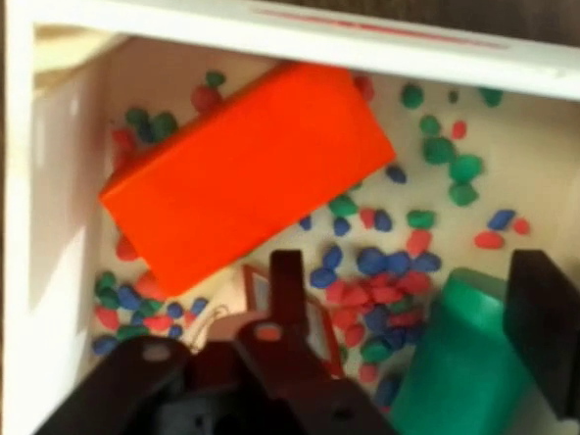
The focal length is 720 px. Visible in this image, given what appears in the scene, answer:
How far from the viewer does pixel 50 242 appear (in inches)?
5.91

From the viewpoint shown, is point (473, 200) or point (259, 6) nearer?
point (259, 6)

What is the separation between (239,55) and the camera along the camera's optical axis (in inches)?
7.01

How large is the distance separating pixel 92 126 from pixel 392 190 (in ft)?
0.257

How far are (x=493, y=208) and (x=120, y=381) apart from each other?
0.119 meters

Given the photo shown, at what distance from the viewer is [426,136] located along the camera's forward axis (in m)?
0.185

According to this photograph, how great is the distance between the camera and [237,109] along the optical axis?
0.149m

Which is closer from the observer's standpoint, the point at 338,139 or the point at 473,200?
the point at 338,139

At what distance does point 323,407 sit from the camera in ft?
0.317

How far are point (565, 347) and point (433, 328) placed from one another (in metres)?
0.054

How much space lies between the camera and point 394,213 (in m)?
0.194

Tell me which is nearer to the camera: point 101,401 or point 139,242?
point 101,401

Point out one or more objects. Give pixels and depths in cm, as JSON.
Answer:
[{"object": "orange-red block", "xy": [248, 173], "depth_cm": 15.4}, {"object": "green block", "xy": [459, 363], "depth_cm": 18.1}]

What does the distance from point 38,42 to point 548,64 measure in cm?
8.9

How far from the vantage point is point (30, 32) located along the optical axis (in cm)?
11.5

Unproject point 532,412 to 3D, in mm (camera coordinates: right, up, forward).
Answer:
(63, -51, 187)

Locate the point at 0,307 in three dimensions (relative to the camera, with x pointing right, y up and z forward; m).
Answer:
(-0.084, -0.026, 0.205)

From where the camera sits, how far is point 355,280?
200mm
